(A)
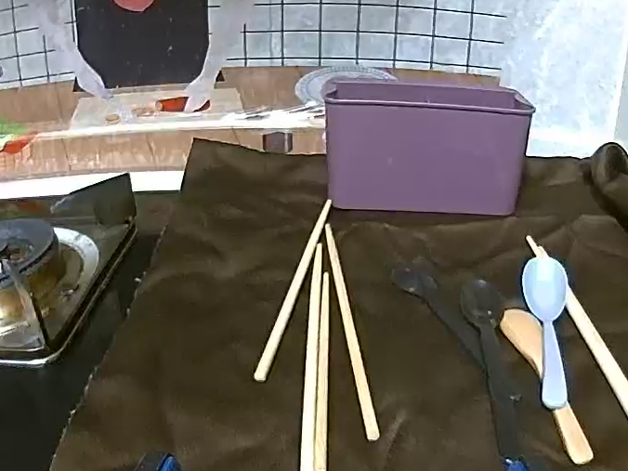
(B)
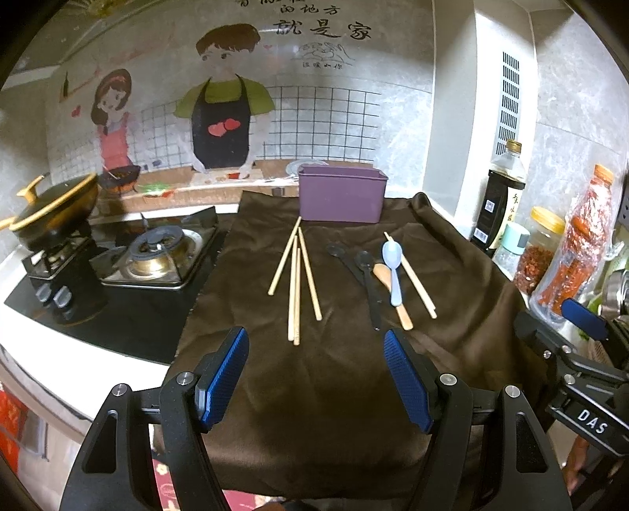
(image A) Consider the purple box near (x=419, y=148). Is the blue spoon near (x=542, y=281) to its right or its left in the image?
right
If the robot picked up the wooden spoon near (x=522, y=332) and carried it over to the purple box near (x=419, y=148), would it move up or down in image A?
up
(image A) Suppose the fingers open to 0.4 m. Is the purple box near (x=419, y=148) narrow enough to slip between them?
yep
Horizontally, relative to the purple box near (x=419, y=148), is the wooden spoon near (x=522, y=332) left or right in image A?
right
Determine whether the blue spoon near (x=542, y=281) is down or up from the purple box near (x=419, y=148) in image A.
down
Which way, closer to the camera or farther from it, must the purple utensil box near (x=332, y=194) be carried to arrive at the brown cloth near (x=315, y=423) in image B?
closer
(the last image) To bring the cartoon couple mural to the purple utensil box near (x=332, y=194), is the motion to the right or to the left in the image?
right
